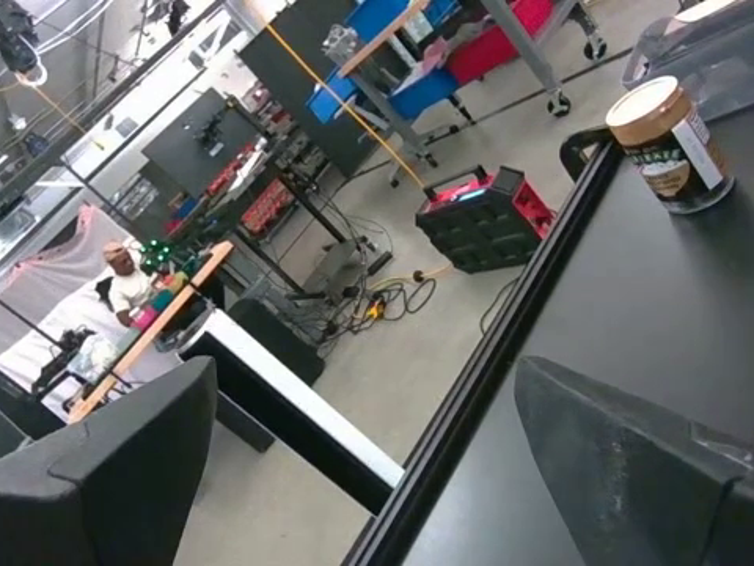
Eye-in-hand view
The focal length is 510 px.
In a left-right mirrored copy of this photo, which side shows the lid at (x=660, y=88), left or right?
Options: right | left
left
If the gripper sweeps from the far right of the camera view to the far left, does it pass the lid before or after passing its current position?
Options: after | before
before
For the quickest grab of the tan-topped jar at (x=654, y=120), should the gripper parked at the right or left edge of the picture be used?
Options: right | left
right
